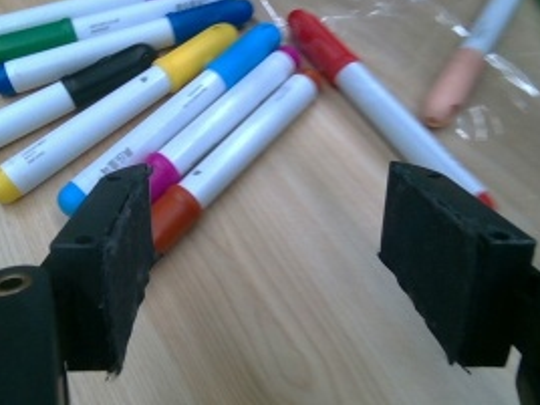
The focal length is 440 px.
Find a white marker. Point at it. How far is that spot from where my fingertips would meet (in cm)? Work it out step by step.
Where the fingertips would meet: pixel (265, 189), depth: about 11.2 cm
White marker: pixel (188, 198), depth: about 16.9 cm
Forward = object depth - fingertip depth = 16.9 - 11.2 = 5.7 cm
Right of the fingertips: about -2.5 cm
Down from the fingertips: about 0.7 cm
Straight-line distance = sqrt(forward^2 + right^2 + down^2) = sqrt(5.7^2 + (-2.5)^2 + 0.7^2) = 6.3 cm
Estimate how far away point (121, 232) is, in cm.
7.6
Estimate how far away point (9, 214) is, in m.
0.178
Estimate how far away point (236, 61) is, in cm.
20.7
